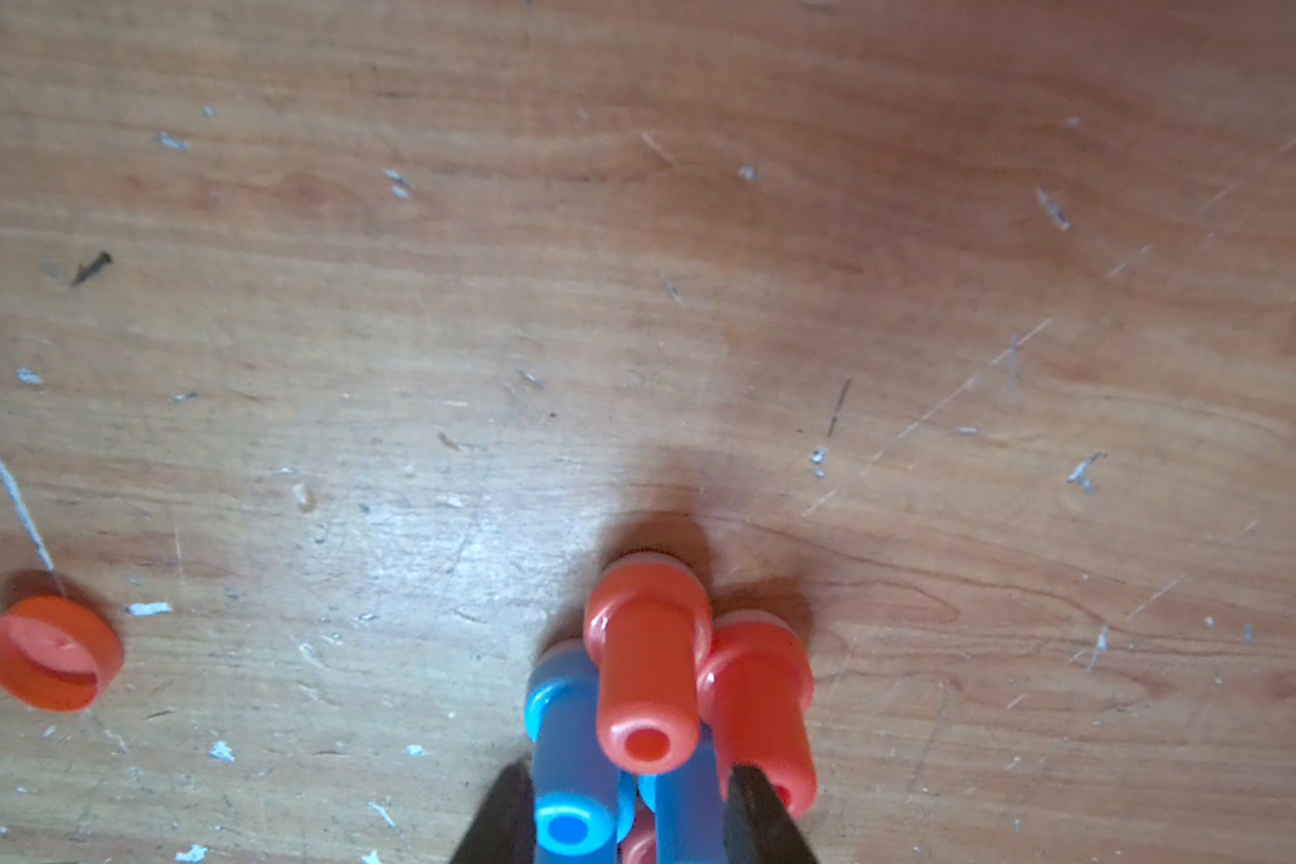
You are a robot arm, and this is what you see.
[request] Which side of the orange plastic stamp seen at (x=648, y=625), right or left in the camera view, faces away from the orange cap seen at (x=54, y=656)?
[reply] right
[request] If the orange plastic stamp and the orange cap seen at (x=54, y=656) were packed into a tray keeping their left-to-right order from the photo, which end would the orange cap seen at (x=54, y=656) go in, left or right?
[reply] left
